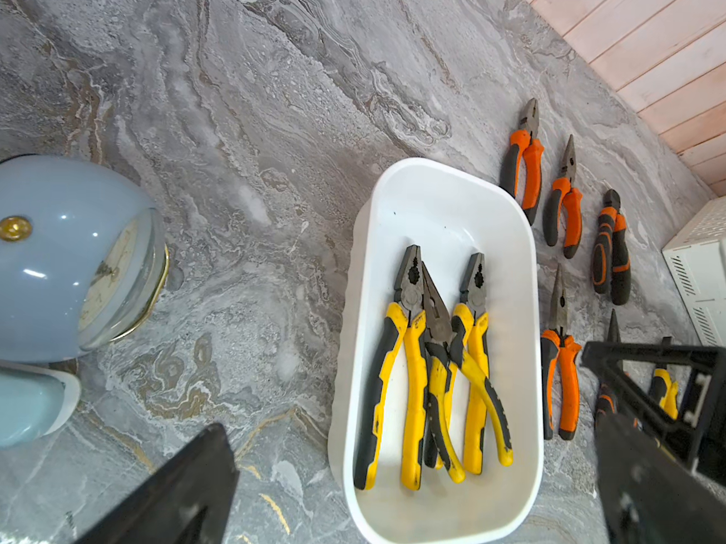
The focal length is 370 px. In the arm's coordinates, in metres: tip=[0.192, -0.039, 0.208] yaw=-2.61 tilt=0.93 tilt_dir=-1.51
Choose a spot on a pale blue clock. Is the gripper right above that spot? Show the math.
Pale blue clock: pixel (34, 255)
Where the gripper would land: (266, 385)
Gap right in the image ~ -0.109 m
Gap up in the image ~ 0.052 m
Image right, in the arm's axes = (cos(yaw), sin(yaw)) = (cos(-2.61), sin(-2.61)) = (-0.862, -0.507)
Image up, in the arm's axes = (-sin(yaw), cos(yaw)) = (0.507, -0.862)
Move = gap right * image right + gap up * image up = -0.109 * (-0.862, -0.507) + 0.052 * (0.507, -0.862) = (0.120, 0.010) m
New position = tip + move = (0.192, -0.039) + (0.120, 0.010) = (0.312, -0.029) m
Distance to move = sqrt(0.120**2 + 0.010**2) = 0.120 m
Lined up (within 0.02 m)? 0.120 >= 0.02, so no
